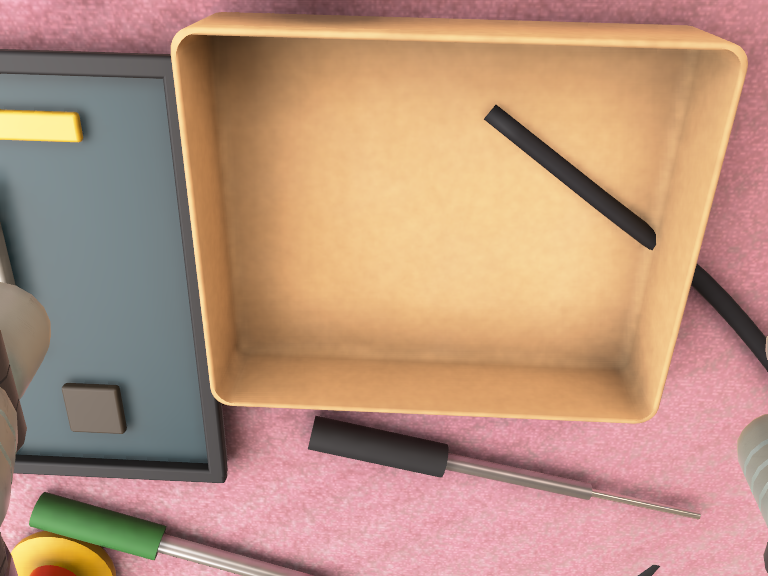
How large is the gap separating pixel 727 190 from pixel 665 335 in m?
0.079

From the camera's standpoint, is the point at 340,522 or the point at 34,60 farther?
the point at 340,522

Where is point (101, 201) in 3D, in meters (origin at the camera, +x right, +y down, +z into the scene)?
(-0.140, -0.043, 0.344)

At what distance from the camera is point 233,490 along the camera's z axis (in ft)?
1.444

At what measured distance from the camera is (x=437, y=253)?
0.355m

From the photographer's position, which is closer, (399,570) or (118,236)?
(118,236)

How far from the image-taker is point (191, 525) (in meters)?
0.455

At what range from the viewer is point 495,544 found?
451mm

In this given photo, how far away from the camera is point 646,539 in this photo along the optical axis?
0.444 metres

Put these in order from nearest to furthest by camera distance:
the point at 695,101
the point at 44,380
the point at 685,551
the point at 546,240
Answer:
1. the point at 695,101
2. the point at 546,240
3. the point at 44,380
4. the point at 685,551

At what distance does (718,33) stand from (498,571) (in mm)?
346

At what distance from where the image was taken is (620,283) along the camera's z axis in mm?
359

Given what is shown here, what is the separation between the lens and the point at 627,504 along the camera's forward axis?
419 mm

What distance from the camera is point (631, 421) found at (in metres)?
0.342

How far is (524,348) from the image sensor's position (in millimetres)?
380

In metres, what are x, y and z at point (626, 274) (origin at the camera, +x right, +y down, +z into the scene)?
(0.124, -0.007, 0.356)

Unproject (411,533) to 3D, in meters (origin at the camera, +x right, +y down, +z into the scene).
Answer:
(0.018, 0.159, 0.450)

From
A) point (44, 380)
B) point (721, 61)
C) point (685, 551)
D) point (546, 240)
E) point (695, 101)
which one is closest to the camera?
point (721, 61)

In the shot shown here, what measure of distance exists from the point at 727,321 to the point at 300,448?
251 millimetres

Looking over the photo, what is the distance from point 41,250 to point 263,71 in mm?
150

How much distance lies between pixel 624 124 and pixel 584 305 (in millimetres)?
96

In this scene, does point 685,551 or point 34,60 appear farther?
point 685,551

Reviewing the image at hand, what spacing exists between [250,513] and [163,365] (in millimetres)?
125
